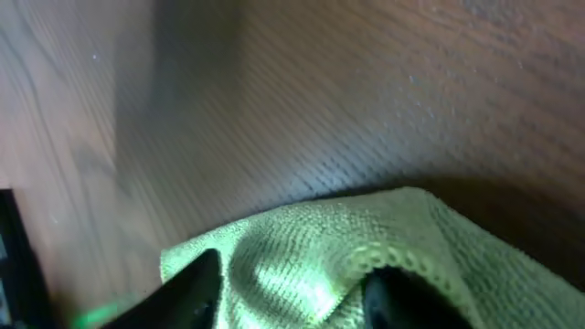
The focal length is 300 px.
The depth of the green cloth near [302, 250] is 4 inches.
